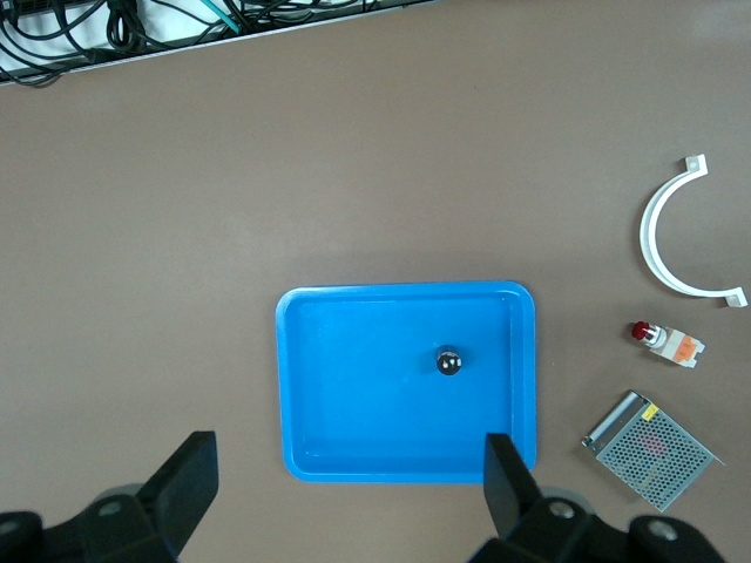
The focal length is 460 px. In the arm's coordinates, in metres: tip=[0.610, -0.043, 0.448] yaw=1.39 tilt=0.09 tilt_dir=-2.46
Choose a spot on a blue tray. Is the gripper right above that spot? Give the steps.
Blue tray: at (405, 290)
Spot straight below the gripper: (396, 323)
Error right in the image ≈ 0.013 m
Error up in the image ≈ 0.045 m
Image right, in the arm's axes = (cos(yaw), sin(yaw)) = (cos(1.39), sin(1.39)) = (0.180, 0.984)
Image up, in the arm's axes = (-sin(yaw), cos(yaw)) = (-0.984, 0.180)
Move = error right * image right + error up * image up = 0.013 * (0.180, 0.984) + 0.045 * (-0.984, 0.180) = (-0.042, 0.021) m
Goal = tip + move = (0.610, -0.043) + (-0.042, 0.021) = (0.568, -0.022) m
Distance to move = sqrt((-0.042)^2 + 0.021^2) = 0.047 m
Lined up (within 0.02 m)? 0.047 >= 0.02, so no
